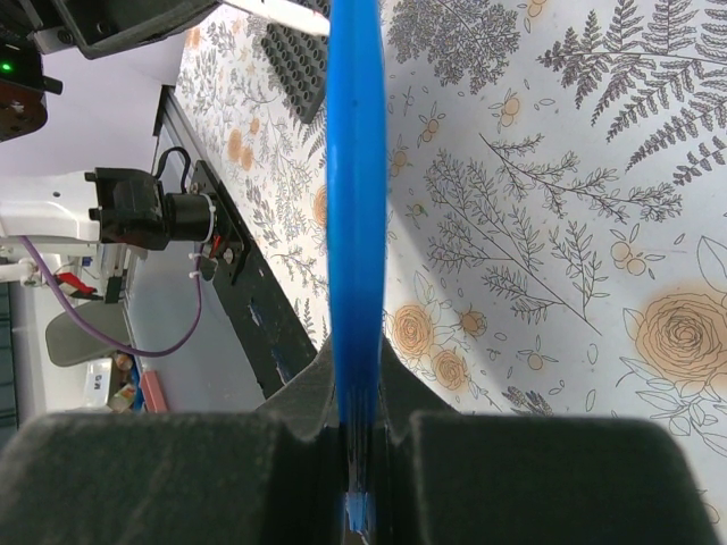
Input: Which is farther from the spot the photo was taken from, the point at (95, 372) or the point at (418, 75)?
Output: The point at (95, 372)
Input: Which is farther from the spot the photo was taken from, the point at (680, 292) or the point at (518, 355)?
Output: The point at (518, 355)
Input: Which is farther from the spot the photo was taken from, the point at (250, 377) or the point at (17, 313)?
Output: The point at (17, 313)
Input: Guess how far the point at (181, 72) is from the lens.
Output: 0.694 m
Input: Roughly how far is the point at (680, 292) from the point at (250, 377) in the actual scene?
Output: 0.455 m
